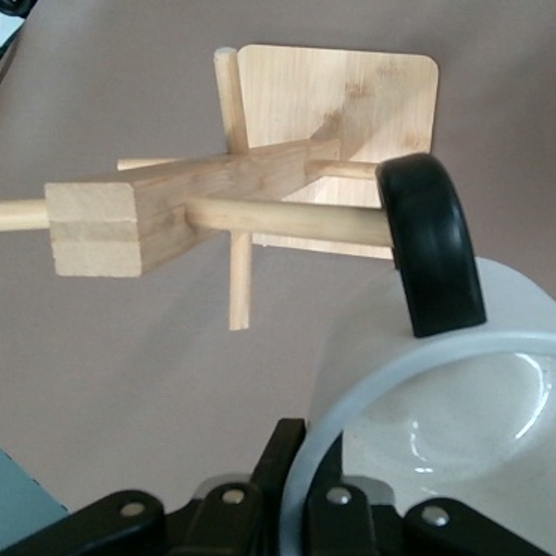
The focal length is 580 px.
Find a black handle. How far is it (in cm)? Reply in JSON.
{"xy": [434, 253], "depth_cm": 11.7}
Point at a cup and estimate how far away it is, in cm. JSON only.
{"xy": [513, 417], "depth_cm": 19.8}
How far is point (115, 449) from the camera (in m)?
0.575
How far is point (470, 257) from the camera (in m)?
0.118
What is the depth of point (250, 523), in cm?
10.7
